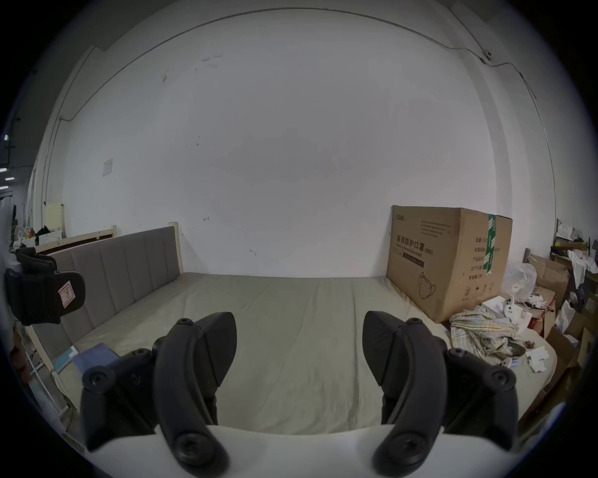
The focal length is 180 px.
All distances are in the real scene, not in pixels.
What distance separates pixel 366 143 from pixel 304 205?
0.591m

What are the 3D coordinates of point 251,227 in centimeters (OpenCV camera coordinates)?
(-30.5, -7.3, 110.7)

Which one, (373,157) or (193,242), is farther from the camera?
(193,242)

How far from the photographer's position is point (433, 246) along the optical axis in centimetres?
66.0

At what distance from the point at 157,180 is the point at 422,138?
6.716 feet

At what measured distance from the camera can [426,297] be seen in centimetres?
66.6

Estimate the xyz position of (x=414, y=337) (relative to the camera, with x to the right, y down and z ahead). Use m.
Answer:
(0.054, 0.046, 0.063)

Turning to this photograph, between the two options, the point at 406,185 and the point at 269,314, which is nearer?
the point at 269,314

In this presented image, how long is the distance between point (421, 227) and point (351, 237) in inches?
17.83

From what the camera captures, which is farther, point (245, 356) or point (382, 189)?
point (382, 189)

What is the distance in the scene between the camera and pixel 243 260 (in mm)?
1145

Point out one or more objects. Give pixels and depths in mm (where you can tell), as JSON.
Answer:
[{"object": "checked garment", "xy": [482, 329]}, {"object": "blue cloth", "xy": [97, 353]}, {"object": "box", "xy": [446, 257], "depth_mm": 560}, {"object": "headboard", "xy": [129, 271]}]

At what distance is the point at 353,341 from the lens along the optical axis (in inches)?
20.92

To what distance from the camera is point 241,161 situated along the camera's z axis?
103.1cm

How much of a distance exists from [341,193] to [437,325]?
0.896m

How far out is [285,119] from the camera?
97.6 centimetres

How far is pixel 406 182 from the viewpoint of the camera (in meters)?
1.035

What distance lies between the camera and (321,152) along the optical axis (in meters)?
1.016
